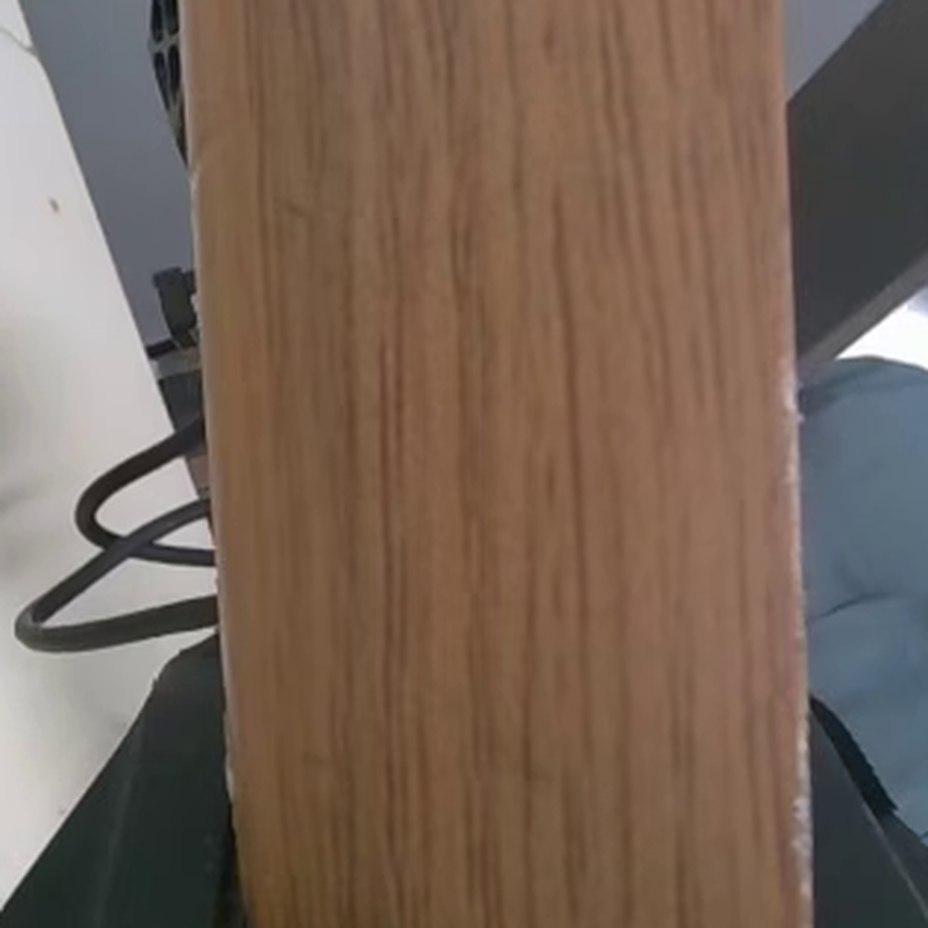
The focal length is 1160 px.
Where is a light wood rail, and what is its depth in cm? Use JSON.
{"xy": [491, 577], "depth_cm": 5.9}
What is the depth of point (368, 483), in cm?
6.0
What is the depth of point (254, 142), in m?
0.061
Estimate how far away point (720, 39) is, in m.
0.059
